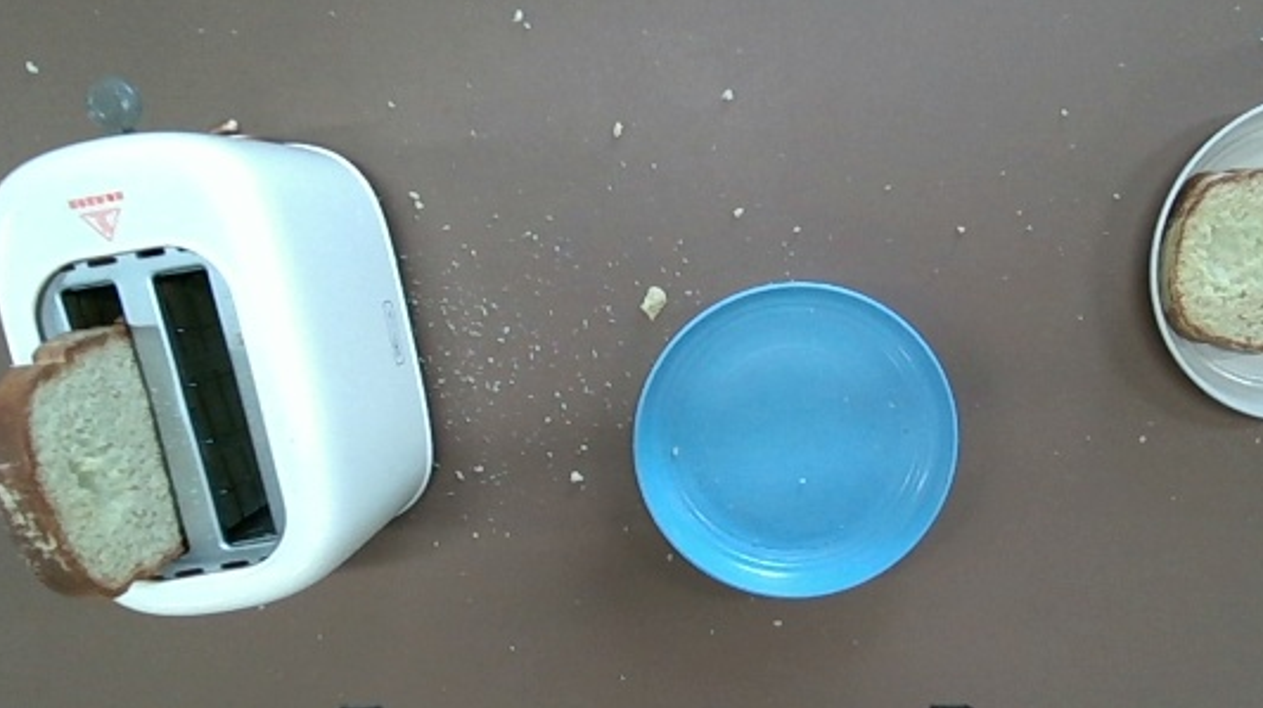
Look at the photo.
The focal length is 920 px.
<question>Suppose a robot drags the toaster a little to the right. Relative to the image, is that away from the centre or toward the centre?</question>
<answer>toward the centre</answer>
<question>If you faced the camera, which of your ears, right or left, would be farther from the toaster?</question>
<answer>left</answer>
